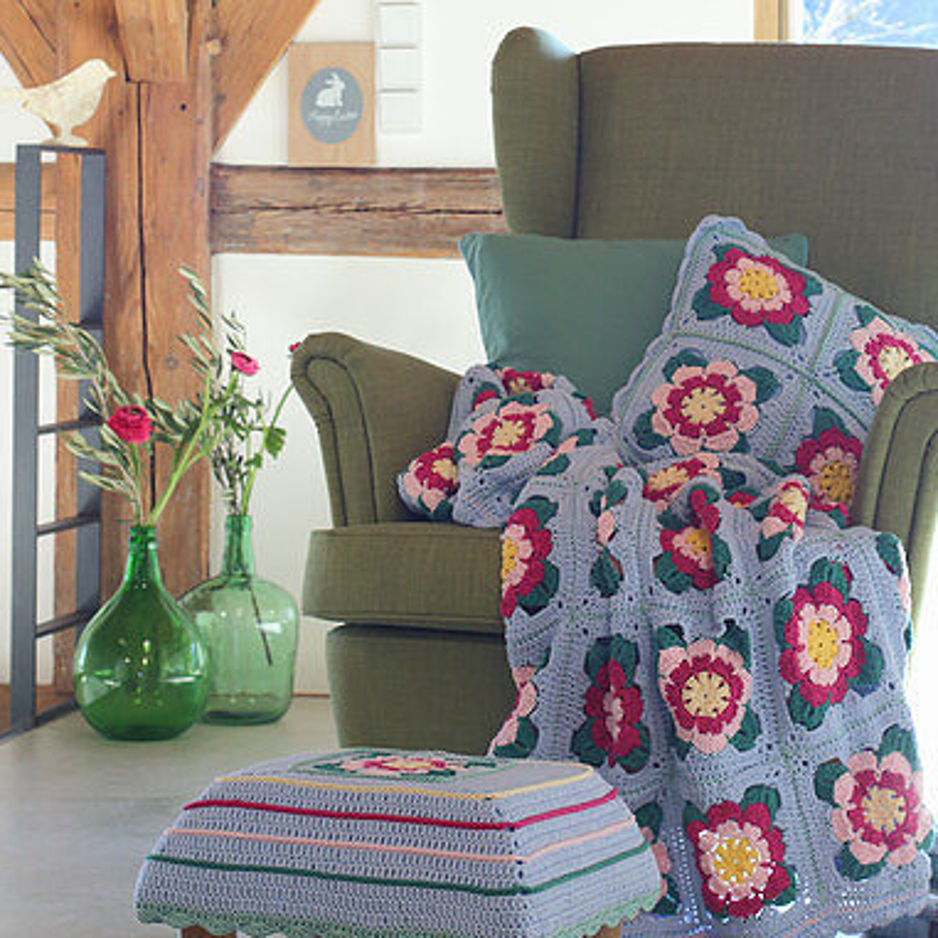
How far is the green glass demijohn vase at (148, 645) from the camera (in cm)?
460.5
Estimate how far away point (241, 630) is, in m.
4.812
